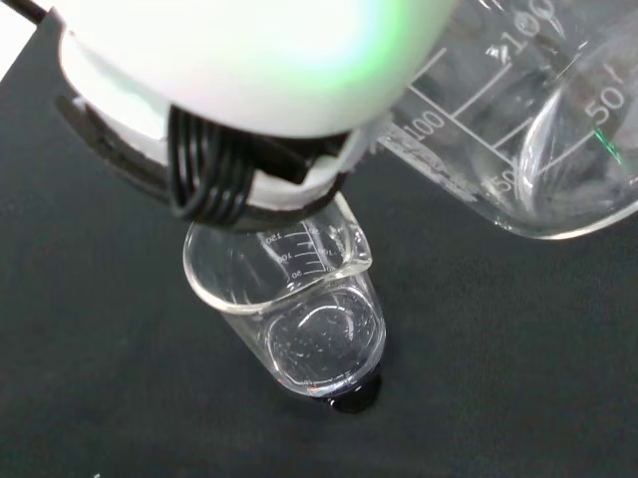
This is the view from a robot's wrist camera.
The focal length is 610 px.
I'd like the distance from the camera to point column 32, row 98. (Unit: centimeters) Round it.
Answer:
50 cm
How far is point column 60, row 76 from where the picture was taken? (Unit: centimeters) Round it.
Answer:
51 cm
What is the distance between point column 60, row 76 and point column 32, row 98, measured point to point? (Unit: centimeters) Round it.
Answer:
3 cm
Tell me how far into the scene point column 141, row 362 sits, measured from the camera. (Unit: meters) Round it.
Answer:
0.33 m
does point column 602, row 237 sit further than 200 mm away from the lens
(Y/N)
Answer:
Y
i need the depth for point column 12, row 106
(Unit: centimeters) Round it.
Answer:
50 cm
